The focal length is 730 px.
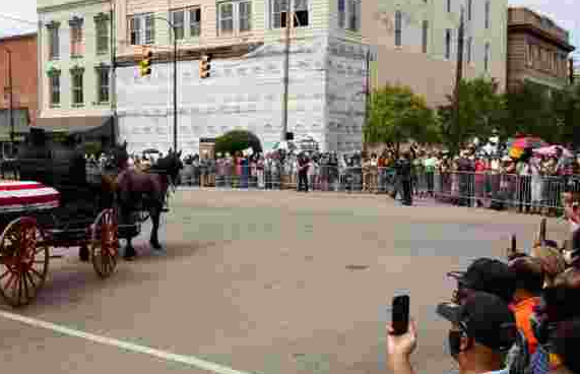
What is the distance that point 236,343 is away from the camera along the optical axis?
789 centimetres

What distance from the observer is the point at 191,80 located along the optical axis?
45.1 metres

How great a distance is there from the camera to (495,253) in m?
14.0

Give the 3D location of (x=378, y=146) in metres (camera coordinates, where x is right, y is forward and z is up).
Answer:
(5.12, 42.47, 2.32)

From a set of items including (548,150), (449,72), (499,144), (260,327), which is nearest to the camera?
(260,327)

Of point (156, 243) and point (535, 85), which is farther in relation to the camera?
point (535, 85)

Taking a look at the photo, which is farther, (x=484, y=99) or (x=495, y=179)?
(x=484, y=99)

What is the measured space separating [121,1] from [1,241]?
41.4 m

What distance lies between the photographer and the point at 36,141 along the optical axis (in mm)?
11760

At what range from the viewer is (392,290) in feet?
35.2

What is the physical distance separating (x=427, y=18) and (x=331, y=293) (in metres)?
42.3

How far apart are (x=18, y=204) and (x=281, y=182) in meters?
24.2

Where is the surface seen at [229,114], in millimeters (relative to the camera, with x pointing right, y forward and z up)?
(-3634, 43580, 4323)

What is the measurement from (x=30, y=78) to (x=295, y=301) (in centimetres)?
4969

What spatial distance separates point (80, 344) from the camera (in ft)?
25.8

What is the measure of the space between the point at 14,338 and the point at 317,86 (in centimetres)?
3282

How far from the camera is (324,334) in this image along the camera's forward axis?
324 inches

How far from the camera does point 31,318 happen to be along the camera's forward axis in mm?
9022

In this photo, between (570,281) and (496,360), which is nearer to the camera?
(496,360)

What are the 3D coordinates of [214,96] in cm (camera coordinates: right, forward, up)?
(-453, 4403, 547)

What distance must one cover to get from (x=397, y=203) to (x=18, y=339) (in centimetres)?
1856

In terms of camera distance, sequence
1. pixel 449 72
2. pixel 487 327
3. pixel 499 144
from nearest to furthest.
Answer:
pixel 487 327
pixel 499 144
pixel 449 72

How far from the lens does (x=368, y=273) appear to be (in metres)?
12.0
